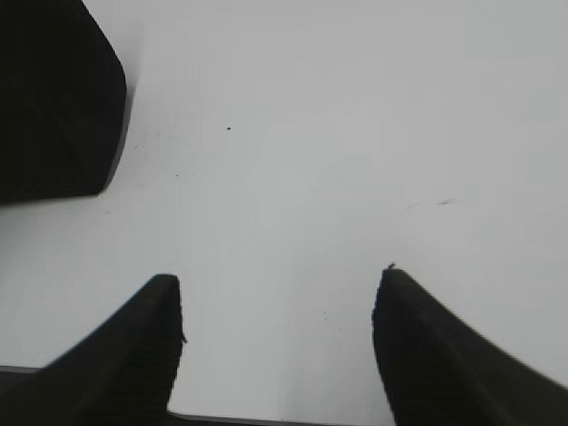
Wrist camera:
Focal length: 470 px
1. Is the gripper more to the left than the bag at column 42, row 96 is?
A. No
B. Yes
A. No
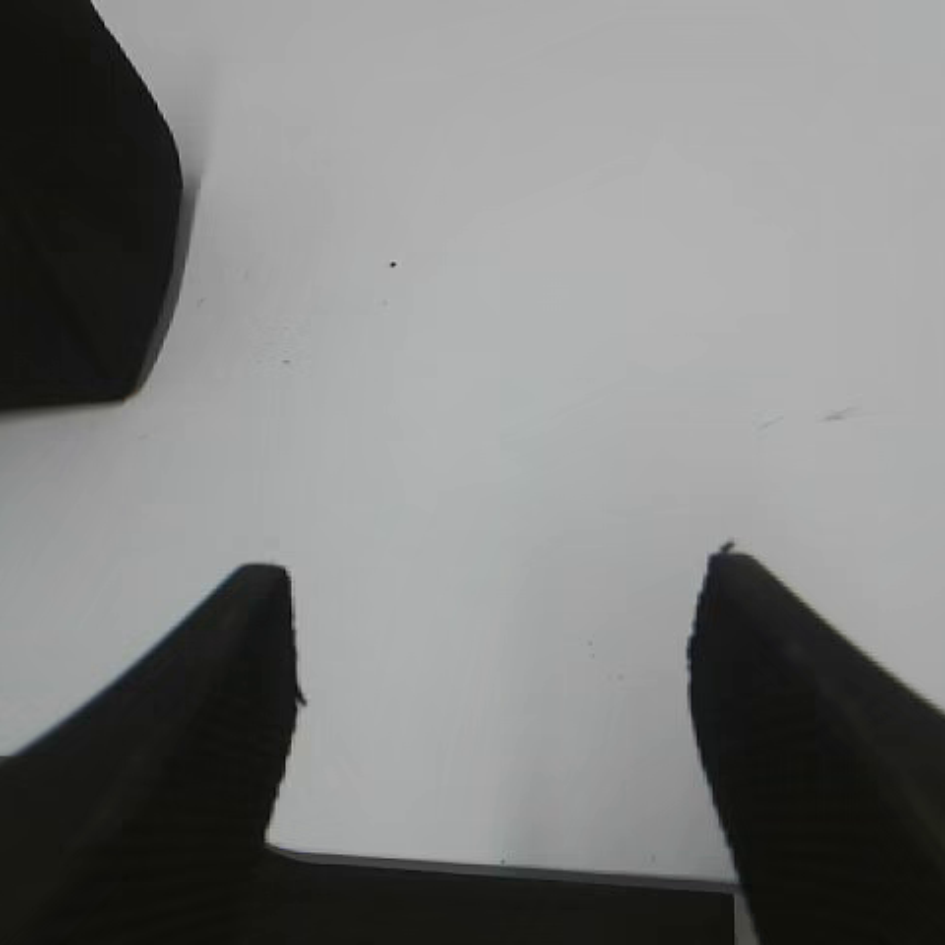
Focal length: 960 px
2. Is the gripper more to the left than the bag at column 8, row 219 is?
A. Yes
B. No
B. No
